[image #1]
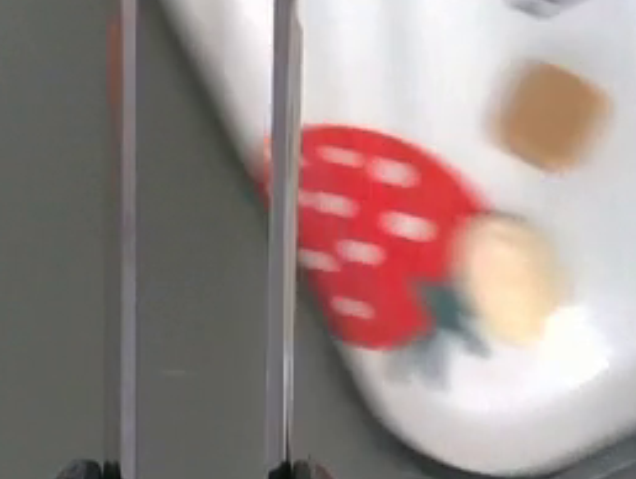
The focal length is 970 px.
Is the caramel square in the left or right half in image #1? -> Right.
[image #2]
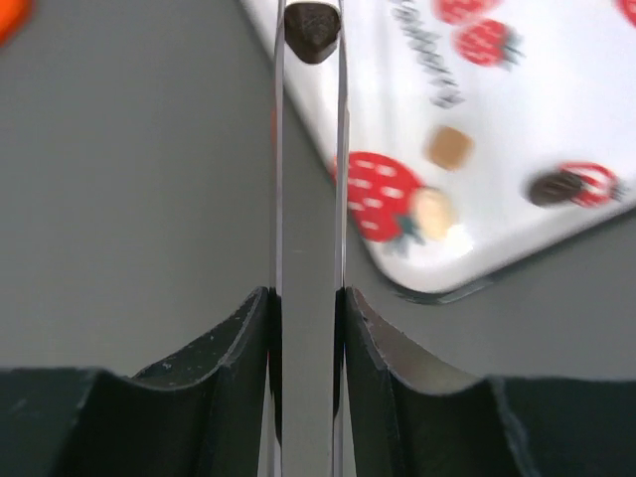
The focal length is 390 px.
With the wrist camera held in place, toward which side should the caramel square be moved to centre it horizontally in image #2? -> Left.
